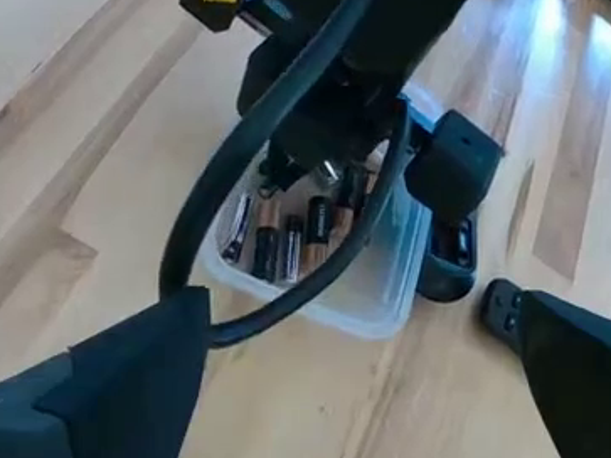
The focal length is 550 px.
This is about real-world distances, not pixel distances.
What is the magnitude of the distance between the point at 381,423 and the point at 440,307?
0.282ft

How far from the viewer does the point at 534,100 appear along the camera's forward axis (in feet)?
1.569

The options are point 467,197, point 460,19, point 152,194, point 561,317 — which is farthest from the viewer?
point 460,19

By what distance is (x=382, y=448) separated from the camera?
1.020ft

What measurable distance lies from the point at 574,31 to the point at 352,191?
0.356 m

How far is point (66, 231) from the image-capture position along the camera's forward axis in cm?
29.0

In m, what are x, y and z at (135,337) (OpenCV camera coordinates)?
(-0.024, 0.016, 0.079)

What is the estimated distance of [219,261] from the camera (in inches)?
12.37

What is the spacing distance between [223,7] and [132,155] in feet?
0.341

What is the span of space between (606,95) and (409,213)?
0.308 metres

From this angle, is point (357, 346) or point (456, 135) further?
point (357, 346)

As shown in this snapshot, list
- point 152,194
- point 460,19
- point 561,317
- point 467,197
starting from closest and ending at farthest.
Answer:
1. point 561,317
2. point 467,197
3. point 152,194
4. point 460,19

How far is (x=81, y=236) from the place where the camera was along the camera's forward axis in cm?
29.2

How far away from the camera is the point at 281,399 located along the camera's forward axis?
0.984 ft

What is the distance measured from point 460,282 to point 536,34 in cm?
30.8

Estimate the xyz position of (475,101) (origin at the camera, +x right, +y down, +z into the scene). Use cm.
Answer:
(14.2, -10.6, 44.9)

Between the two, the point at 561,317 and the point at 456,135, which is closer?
the point at 561,317

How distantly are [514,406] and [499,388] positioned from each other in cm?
1.6

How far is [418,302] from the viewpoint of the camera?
35.2 cm

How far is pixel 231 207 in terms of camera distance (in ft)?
1.077

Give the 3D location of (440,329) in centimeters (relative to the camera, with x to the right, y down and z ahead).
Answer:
(8.7, 6.5, 35.1)

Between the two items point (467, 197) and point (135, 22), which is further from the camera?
point (135, 22)

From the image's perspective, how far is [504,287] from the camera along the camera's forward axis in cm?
37.3
